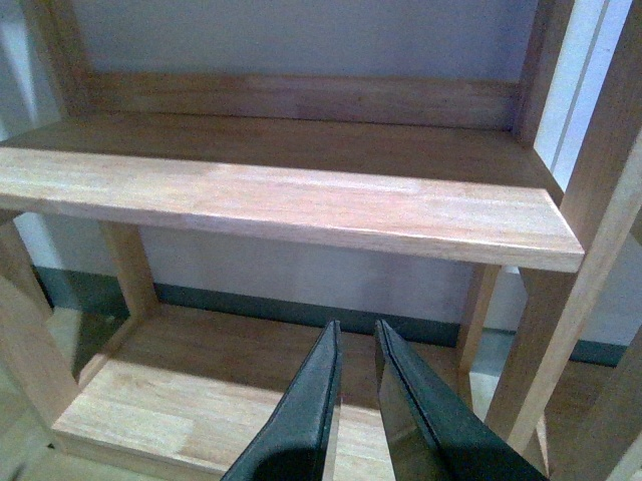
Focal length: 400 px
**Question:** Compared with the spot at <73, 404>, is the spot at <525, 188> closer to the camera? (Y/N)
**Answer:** Y

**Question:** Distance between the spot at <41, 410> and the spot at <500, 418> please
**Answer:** approximately 63.9 cm

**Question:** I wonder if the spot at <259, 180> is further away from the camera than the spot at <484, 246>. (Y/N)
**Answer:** Y

